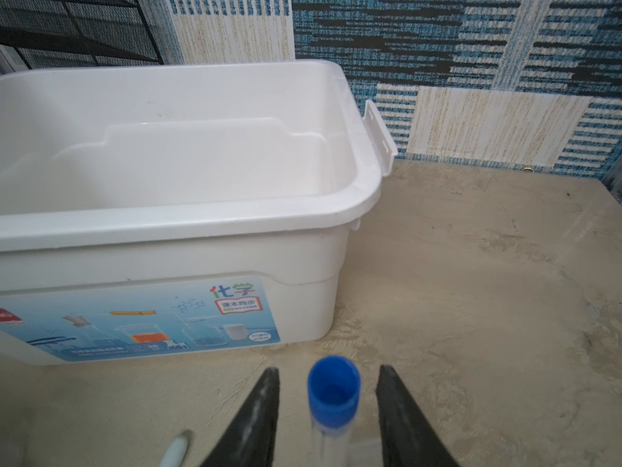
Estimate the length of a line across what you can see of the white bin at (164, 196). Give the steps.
Real size ≈ 25.9 cm
Edge pixels: (169, 66), (179, 352)
Size in the image = √((179 − 169)² + (352 − 66)²) = 286 px
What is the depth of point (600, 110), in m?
0.409
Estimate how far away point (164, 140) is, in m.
0.306
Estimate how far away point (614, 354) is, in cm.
24.4
